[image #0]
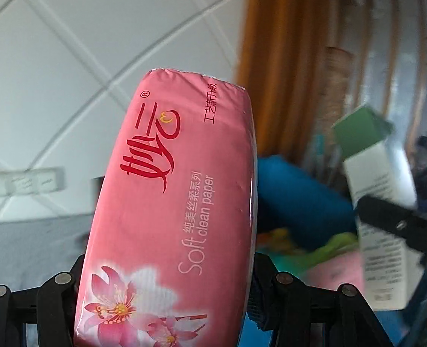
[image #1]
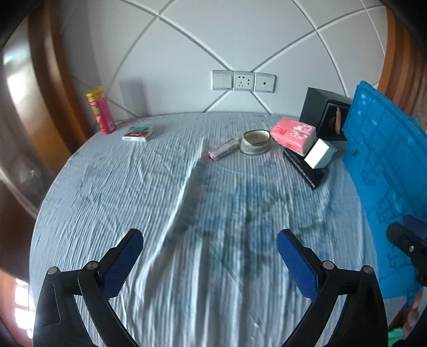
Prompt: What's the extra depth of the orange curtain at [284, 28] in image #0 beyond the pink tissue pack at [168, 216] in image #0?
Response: 24.1 in

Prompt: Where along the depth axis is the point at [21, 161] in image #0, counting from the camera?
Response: 19.7 in

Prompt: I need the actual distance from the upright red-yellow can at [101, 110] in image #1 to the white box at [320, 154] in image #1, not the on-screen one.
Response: 28.2 in

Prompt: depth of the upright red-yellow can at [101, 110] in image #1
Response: 18.6 in

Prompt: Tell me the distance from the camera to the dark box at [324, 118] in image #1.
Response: 17.0 in

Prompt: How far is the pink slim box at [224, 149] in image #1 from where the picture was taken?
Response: 17.4 in

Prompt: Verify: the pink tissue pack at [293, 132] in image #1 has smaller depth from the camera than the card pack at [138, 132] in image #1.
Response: yes

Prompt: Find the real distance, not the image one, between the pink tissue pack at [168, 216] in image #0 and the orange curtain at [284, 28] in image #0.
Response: 33.6 in

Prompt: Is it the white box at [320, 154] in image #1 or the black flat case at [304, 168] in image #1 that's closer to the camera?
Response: the white box

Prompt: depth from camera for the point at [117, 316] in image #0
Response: 2.3 in

